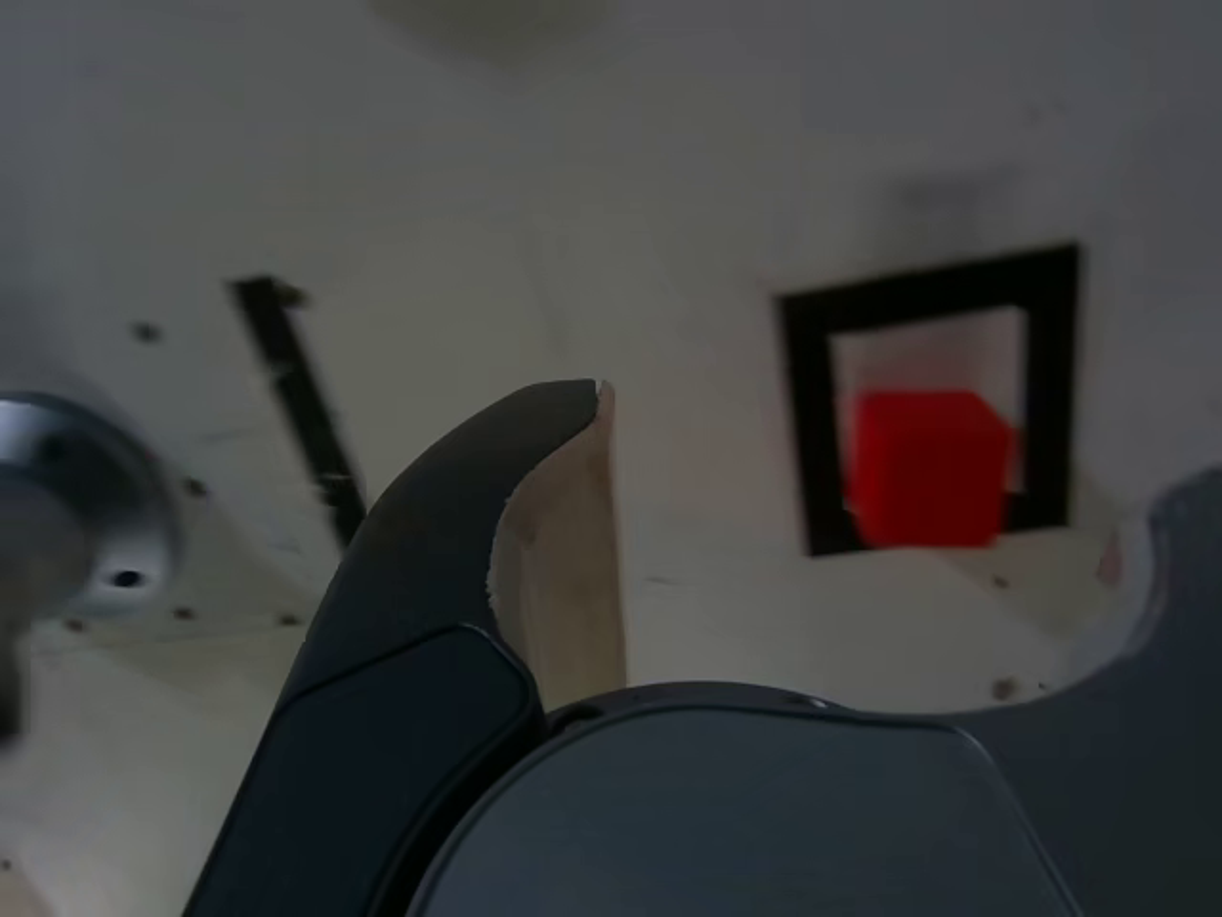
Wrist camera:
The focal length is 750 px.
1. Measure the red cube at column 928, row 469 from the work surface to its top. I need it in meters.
0.034 m
